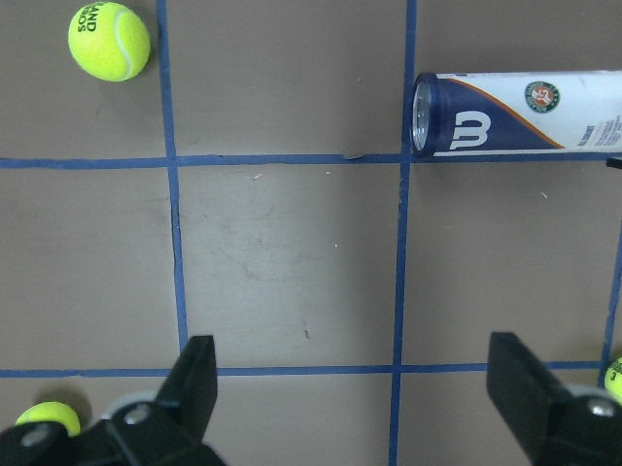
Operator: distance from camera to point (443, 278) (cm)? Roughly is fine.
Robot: Estimated at 50 centimetres.
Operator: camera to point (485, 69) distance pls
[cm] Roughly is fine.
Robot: Estimated at 45 centimetres.
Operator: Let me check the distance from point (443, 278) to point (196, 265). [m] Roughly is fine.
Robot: Looks like 0.27 metres.
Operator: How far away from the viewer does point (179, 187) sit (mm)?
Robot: Approximately 470 millimetres.
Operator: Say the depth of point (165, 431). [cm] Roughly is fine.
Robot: Close to 9 centimetres.
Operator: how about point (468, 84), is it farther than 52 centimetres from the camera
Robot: Nope
